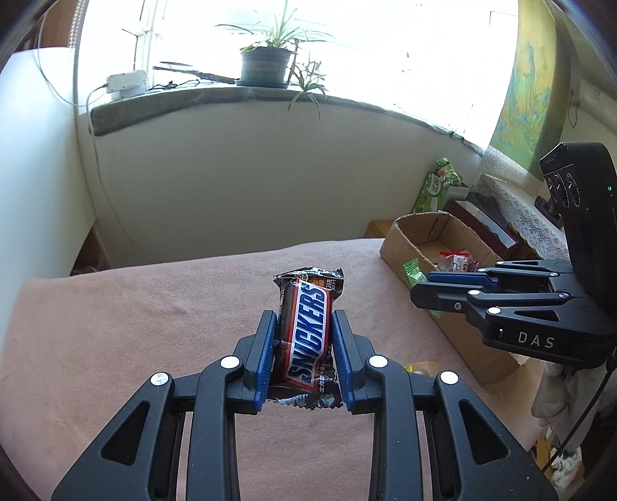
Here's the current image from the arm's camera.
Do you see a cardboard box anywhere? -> Yes.
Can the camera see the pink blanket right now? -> Yes.
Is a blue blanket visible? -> No.
